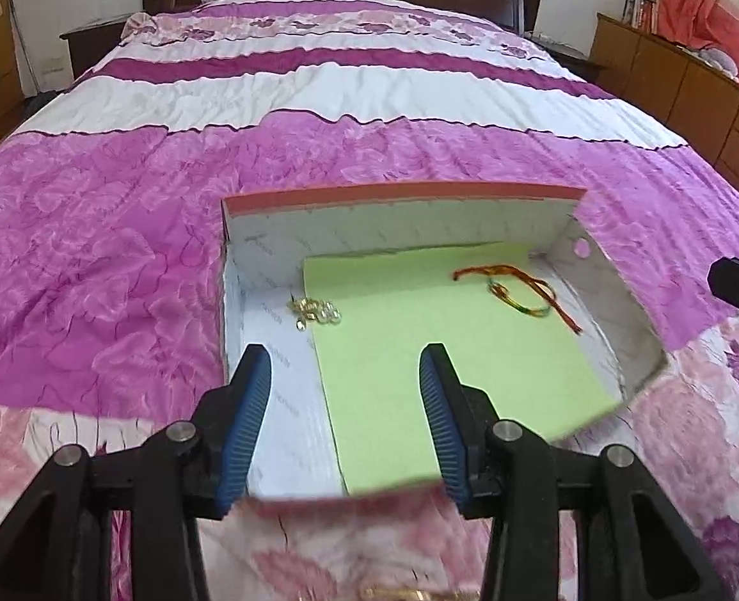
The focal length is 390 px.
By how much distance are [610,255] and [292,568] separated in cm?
38.2

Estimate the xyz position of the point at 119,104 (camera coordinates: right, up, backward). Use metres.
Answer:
(-0.409, 0.314, -0.490)

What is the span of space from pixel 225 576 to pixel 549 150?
1.994ft

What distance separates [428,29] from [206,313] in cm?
123.7

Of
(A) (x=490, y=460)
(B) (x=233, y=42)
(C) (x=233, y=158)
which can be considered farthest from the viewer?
(B) (x=233, y=42)

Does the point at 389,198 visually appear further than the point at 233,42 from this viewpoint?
No

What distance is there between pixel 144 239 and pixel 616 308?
379 mm

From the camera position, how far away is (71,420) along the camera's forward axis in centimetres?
18.2

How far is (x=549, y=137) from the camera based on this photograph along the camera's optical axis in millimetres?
548

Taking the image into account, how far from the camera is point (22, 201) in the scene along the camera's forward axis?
0.970ft

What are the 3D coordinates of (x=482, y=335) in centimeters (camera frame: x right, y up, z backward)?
(8.1, -2.6, -27.4)

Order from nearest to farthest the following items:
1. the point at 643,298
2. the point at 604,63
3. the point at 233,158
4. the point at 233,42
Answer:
1. the point at 643,298
2. the point at 233,158
3. the point at 233,42
4. the point at 604,63

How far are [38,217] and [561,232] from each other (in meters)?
0.502

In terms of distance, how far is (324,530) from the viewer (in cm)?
17.7

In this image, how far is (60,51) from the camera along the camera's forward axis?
4.143ft

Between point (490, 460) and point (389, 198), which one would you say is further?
point (389, 198)

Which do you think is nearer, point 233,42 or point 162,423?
point 162,423

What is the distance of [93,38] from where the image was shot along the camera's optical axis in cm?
107.7

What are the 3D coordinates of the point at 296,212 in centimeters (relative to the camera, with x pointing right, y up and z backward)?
(-4.4, 5.3, -23.1)

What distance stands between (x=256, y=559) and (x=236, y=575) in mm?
14

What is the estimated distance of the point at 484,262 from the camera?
31.1 cm

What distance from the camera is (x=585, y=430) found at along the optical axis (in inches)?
9.06

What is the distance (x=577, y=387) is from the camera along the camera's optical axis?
25.1cm
